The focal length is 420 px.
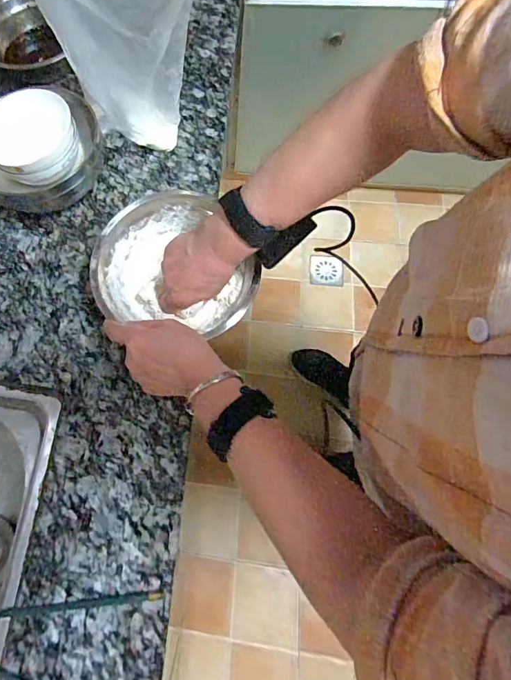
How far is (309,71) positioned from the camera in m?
0.94

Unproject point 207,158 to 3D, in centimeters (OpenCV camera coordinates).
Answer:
(-7.6, -28.2, 59.3)

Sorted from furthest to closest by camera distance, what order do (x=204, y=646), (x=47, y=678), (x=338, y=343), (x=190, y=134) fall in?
1. (x=338, y=343)
2. (x=204, y=646)
3. (x=190, y=134)
4. (x=47, y=678)

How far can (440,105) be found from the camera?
258mm

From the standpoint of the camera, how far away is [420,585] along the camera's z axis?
0.928 feet

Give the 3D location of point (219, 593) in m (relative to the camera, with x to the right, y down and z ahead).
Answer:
(-0.117, 0.586, 1.201)

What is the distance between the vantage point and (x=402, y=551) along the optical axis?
30.2cm

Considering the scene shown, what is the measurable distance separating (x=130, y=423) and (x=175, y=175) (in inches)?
13.74

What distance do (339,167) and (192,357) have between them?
0.22 meters

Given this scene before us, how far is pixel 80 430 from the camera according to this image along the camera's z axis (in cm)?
49.8

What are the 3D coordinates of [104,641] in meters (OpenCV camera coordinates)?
(-0.158, 0.282, 0.469)

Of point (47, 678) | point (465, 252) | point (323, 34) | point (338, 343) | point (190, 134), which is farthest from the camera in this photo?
point (338, 343)

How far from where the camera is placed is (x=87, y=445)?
1.629 feet

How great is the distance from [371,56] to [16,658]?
3.809 feet

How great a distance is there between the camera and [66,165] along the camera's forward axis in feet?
1.58

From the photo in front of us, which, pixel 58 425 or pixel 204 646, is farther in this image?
pixel 204 646

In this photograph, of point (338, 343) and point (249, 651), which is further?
point (338, 343)

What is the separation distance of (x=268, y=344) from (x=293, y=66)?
30.26 inches

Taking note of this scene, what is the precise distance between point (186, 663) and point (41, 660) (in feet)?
2.67

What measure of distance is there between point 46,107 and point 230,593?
46.24 inches

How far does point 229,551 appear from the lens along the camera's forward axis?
4.019 ft

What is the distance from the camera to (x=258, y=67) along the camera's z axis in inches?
36.16

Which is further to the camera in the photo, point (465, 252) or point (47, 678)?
point (47, 678)
